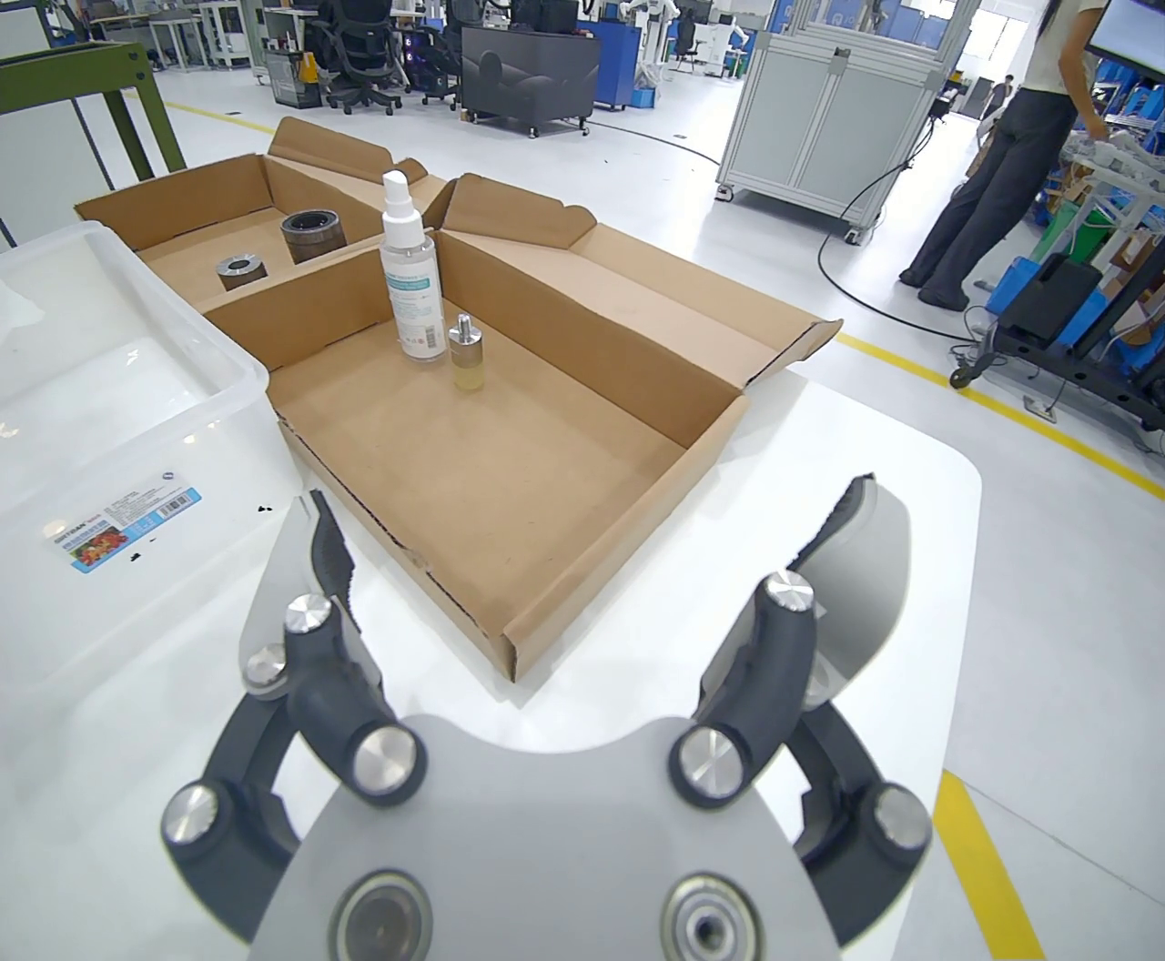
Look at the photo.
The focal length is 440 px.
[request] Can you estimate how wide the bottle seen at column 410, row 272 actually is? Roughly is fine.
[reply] Approximately 4 cm
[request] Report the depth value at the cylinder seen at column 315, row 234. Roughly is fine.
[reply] Approximately 37 cm
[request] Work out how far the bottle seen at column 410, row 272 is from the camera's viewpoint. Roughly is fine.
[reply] Approximately 32 cm
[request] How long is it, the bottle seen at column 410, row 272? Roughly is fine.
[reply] Approximately 14 cm
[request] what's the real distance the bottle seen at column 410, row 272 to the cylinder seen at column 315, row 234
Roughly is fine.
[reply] Approximately 14 cm
